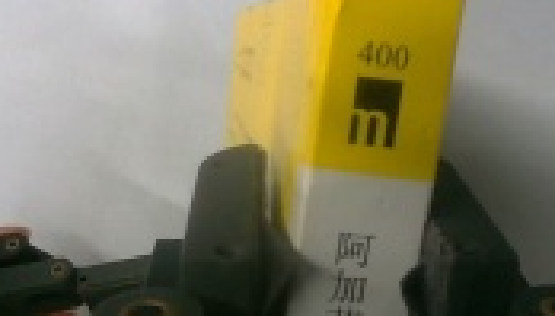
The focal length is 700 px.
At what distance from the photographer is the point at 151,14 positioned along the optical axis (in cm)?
26.9

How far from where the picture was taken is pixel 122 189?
279 mm

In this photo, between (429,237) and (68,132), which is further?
(68,132)

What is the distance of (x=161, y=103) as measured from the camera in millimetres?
264

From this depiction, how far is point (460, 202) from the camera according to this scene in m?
0.09

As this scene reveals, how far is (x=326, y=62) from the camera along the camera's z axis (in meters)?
0.08

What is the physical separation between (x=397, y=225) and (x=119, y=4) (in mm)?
227

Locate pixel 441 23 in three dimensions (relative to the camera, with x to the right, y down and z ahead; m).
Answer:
(0.018, -0.015, 0.076)

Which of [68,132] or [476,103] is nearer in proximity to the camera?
[476,103]

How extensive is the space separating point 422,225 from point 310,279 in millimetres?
15

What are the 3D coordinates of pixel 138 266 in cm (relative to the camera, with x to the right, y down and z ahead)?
(-4.6, 3.6, 22.9)

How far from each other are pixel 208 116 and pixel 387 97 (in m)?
0.17

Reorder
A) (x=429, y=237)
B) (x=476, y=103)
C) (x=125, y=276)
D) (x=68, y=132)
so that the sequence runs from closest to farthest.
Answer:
1. (x=429, y=237)
2. (x=476, y=103)
3. (x=125, y=276)
4. (x=68, y=132)

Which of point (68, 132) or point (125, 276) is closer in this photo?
point (125, 276)

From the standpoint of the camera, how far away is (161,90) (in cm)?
26.4

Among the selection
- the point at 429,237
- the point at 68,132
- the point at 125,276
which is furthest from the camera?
the point at 68,132

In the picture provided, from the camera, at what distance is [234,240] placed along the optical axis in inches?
3.10

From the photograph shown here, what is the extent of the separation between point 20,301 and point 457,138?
15.2 centimetres

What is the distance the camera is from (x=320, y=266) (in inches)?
3.23

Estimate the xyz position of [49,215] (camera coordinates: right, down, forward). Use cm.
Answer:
(-10.5, 2.6, 31.5)

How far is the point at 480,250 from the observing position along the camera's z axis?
0.07 metres

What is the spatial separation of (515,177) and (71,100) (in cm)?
20.2

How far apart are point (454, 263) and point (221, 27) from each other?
18.2cm
